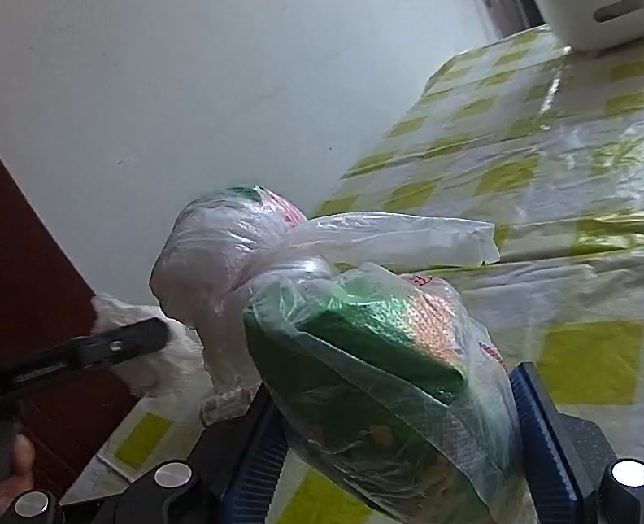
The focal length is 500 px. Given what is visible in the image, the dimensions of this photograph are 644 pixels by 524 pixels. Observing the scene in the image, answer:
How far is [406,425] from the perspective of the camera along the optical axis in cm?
8.8

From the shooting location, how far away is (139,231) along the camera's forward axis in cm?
66.7

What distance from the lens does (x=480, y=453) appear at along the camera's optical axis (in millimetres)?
89

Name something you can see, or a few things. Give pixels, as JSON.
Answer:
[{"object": "clear plastic bag", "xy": [387, 399]}]

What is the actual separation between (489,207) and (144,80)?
1.765ft

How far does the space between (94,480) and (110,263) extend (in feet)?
1.055

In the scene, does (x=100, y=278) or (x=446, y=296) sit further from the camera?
(x=100, y=278)

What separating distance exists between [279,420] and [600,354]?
190 mm

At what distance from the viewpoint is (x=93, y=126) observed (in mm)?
622

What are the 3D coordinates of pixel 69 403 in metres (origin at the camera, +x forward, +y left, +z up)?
(0.442, 0.257, -0.138)

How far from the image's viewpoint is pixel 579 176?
36.2cm

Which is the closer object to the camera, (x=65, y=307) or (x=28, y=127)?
(x=65, y=307)

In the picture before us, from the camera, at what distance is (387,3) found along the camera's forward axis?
107.6 centimetres

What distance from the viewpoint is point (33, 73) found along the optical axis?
0.557 metres

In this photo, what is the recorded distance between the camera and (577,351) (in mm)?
232

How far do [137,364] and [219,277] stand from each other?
0.194 metres

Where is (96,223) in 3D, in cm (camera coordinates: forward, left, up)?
(62.3, 30.5, 5.0)

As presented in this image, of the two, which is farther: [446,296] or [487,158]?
[487,158]
